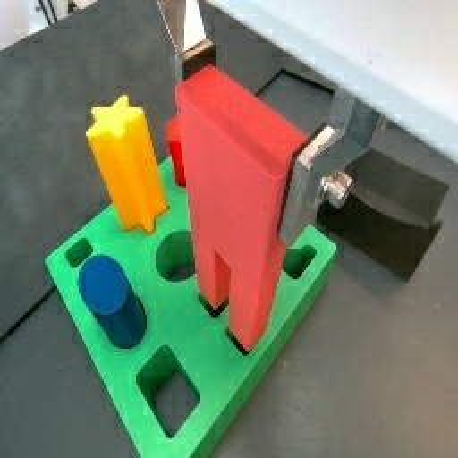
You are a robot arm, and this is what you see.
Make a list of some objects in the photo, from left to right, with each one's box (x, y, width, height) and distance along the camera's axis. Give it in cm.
1. green board with holes: [47, 159, 288, 299], 25.7 cm
2. blue cylinder: [79, 256, 68, 93], 22.9 cm
3. yellow star-shaped block: [86, 95, 82, 138], 24.8 cm
4. red block: [166, 118, 20, 70], 33.1 cm
5. red block: [177, 66, 129, 285], 12.2 cm

